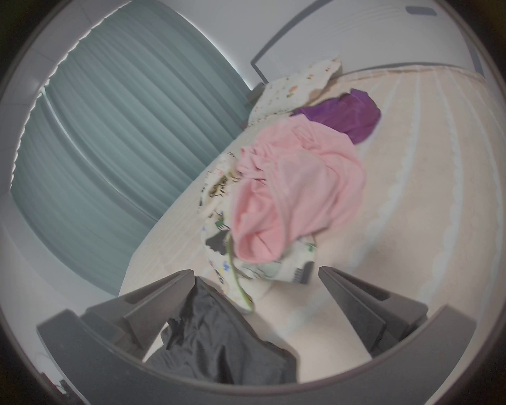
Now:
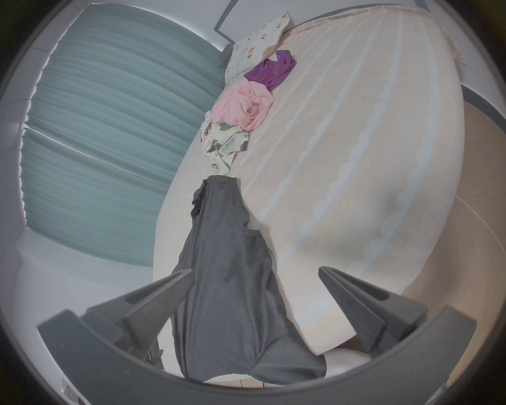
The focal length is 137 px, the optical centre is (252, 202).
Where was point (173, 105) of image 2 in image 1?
[185, 133]
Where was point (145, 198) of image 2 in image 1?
[127, 224]
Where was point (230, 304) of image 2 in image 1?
out of view
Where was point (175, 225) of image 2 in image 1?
hidden
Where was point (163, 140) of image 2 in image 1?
[164, 168]
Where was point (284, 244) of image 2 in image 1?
out of view
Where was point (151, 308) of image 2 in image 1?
on the gripper
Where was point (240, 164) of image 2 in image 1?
[288, 322]
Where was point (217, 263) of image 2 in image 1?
out of view
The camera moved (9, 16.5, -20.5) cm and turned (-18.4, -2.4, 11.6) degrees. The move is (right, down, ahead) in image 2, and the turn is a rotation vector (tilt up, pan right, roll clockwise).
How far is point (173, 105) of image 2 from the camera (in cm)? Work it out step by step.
In image 1: (185, 133)
Lens distortion: too large to triangulate
Depth by eye ≈ 113.6 cm
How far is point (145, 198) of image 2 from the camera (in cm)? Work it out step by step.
In image 1: (127, 224)
Lens distortion: too large to triangulate
Depth by eye ≈ 147.2 cm
